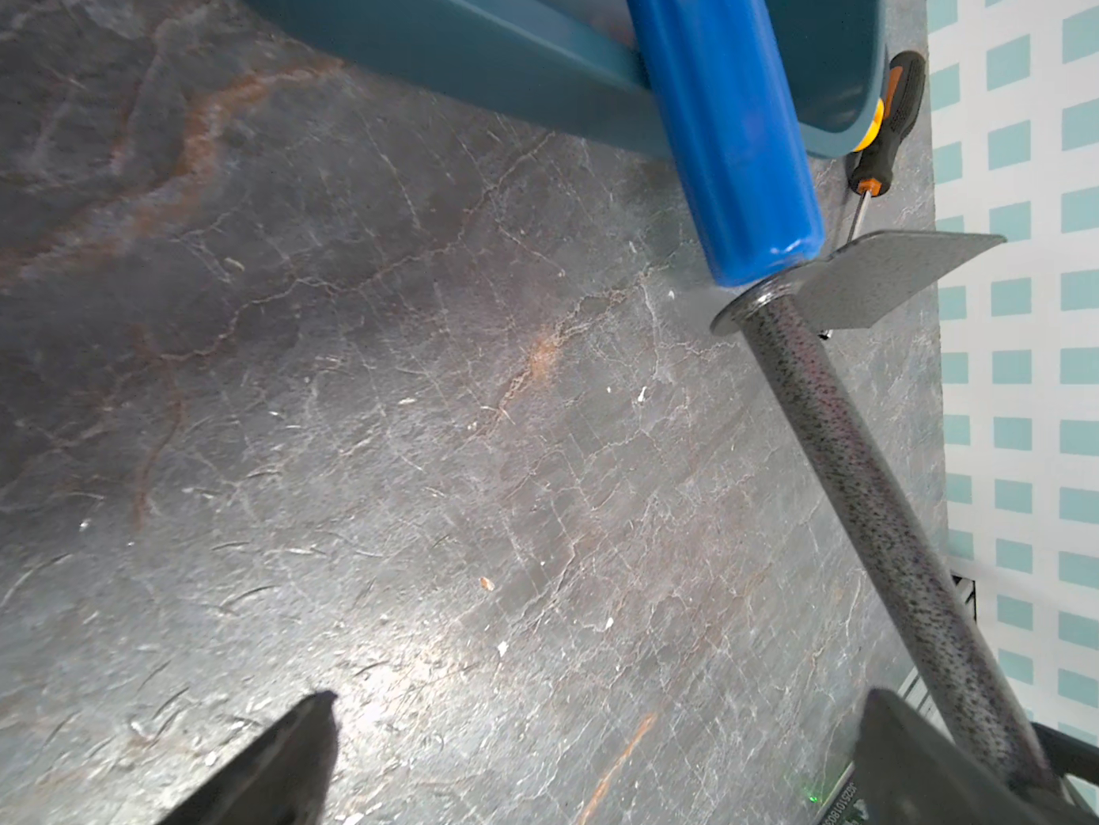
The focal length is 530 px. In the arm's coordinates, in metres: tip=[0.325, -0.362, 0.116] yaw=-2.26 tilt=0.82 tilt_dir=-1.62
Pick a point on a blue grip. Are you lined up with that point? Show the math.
Blue grip: at (702, 22)
Where the gripper would land if lowered straight down: (391, 594)
Offset right in the image ≈ 0.029 m
Offset up in the image ≈ 0.131 m
Image right, in the arm's axes = (cos(yaw), sin(yaw)) = (cos(-2.26), sin(-2.26)) = (-0.636, -0.772)
Image up, in the arm's axes = (-sin(yaw), cos(yaw)) = (0.772, -0.636)
Move = offset right × image right + offset up × image up = 0.029 × (-0.636, -0.772) + 0.131 × (0.772, -0.636) = (0.083, -0.106) m
Goal = tip + move = (0.325, -0.362) + (0.083, -0.106) = (0.408, -0.468) m
Distance to move = √(0.083² + (-0.106)²) = 0.135 m
Lined up (within 0.02 m)? 0.135 ≥ 0.02, so no
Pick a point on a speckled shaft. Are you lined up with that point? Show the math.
Speckled shaft: at (965, 682)
Where the gripper would land if lowered straight down: (391, 594)
Offset right in the image ≈ 0.135 m
Offset up in the image ≈ -0.025 m
Image right, in the arm's axes = (cos(yaw), sin(yaw)) = (cos(-2.26), sin(-2.26)) = (-0.636, -0.772)
Image up, in the arm's axes = (-sin(yaw), cos(yaw)) = (0.772, -0.636)
Move = offset right × image right + offset up × image up = 0.135 × (-0.636, -0.772) + (-0.025) × (0.772, -0.636) = (-0.105, -0.088) m
Goal = tip + move = (0.325, -0.362) + (-0.105, -0.088) = (0.220, -0.450) m
Distance to move = √((-0.105)² + (-0.088)²) = 0.137 m
Lined up (within 0.02 m)? 0.137 ≥ 0.02, so no
